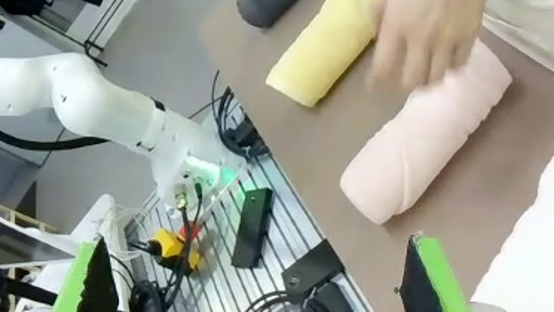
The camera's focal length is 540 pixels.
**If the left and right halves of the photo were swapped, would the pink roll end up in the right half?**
No

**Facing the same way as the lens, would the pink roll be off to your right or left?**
Right

